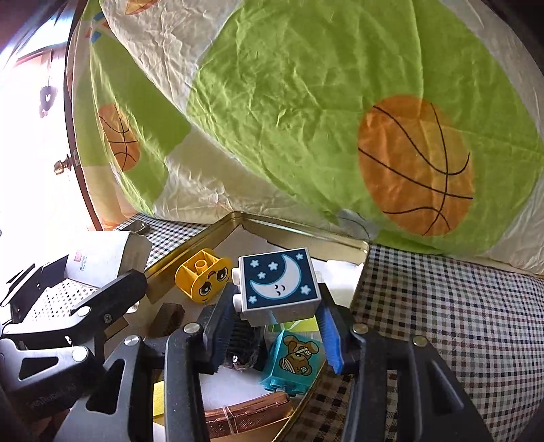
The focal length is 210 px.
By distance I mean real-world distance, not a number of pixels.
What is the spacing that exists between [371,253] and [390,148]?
0.483 ft

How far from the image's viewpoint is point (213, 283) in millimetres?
212

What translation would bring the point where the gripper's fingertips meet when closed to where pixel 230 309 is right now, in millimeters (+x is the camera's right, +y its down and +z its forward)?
(-23, 0, -34)

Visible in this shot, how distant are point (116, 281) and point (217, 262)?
0.13 meters

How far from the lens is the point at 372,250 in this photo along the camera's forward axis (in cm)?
27.3

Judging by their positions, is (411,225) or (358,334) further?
(411,225)

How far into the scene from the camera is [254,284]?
99 mm

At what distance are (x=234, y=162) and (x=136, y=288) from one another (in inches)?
9.25

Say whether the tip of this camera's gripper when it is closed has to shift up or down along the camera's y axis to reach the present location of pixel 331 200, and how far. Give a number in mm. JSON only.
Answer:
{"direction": "up", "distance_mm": 77}

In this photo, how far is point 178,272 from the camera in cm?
20.2

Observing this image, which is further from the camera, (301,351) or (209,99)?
(209,99)

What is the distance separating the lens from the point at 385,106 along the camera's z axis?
0.16 m

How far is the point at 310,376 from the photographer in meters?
0.11

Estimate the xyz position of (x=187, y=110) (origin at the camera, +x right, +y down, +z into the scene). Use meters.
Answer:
(-0.126, -0.179, 0.247)

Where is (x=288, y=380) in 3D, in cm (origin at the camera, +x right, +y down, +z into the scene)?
(0.9, 9.4, 10.9)

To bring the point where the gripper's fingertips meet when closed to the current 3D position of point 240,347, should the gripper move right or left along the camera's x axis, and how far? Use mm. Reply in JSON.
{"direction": "left", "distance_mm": 23}

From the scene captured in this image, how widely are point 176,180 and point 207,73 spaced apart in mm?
197

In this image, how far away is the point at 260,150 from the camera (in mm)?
243

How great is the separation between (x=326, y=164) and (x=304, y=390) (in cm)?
21.2

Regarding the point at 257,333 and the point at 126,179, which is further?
the point at 126,179

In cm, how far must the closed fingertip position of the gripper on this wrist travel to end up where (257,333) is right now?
4.0

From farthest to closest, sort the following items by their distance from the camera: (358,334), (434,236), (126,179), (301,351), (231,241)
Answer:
(126,179) → (231,241) → (434,236) → (301,351) → (358,334)

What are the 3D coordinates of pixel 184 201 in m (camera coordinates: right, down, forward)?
(-0.165, -0.060, 0.355)

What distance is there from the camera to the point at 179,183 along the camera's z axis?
33.6 centimetres

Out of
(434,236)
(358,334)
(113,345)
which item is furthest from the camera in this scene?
(434,236)

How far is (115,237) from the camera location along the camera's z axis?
10.5cm

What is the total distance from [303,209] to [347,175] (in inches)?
3.69
